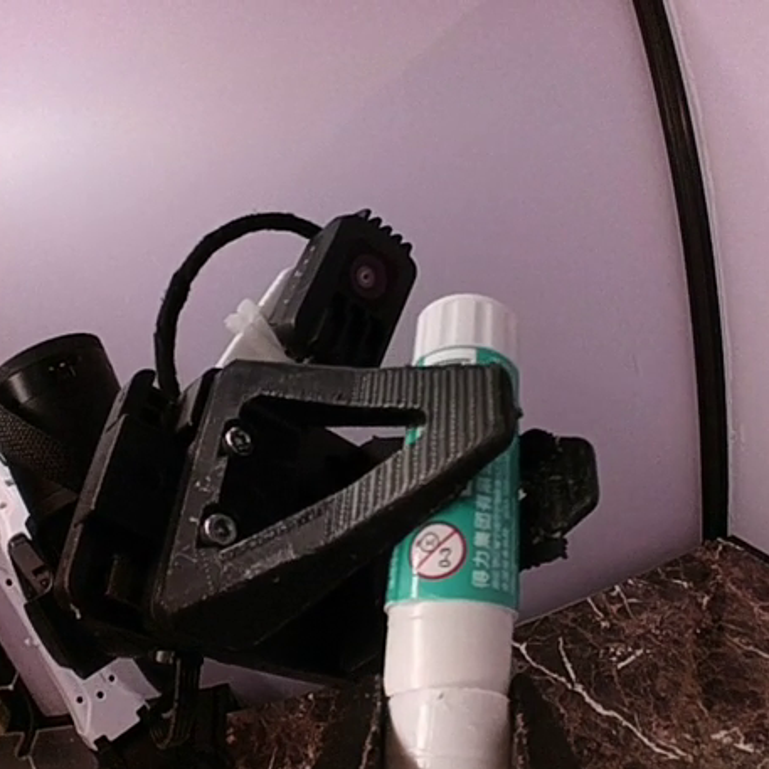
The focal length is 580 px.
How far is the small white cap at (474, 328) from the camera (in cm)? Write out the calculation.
Physical size ≈ 2.1 cm
Edge pixels: (418, 328), (517, 328)
Size in the image = 517 - 418 = 99 px
Distance from the camera = focal length · physical size / size in the image = 580 · 2.1 / 99 = 12.3 cm
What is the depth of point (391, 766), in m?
0.077
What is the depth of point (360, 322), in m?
0.188
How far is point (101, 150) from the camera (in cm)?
47.8
